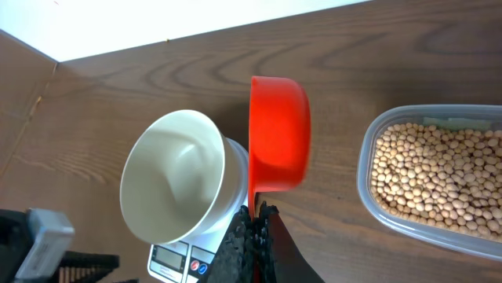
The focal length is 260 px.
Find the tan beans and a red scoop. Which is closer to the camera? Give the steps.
Tan beans: pixel (439, 173), depth ≈ 22.5 cm
Red scoop: pixel (279, 134), depth ≈ 9.3 cm
Depths: 9.3 < 22.5
Answer: red scoop
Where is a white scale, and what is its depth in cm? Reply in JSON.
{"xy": [174, 259], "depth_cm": 36.3}
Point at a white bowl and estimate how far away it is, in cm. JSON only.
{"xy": [176, 177], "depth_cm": 38.4}
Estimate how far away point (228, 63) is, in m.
0.478
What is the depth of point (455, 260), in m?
0.242
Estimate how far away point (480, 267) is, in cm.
23.4
